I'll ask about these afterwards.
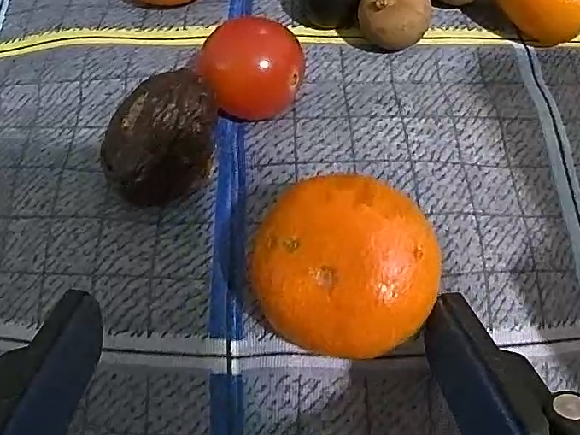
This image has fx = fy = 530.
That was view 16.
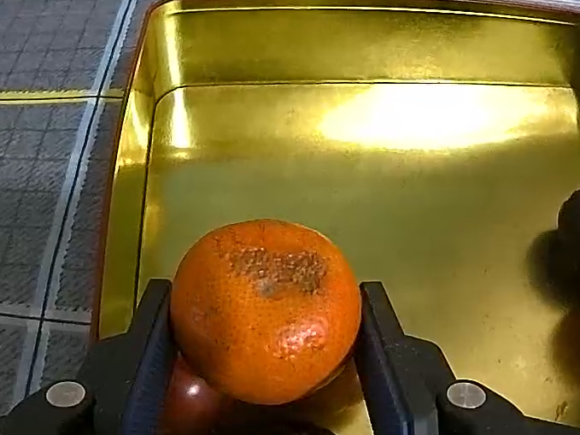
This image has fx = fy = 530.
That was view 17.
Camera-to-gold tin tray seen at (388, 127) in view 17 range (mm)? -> 221
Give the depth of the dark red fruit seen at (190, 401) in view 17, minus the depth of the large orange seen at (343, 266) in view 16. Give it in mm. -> 21
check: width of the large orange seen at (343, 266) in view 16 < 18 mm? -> no
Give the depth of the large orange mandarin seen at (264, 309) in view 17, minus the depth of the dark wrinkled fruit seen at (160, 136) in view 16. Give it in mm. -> -35
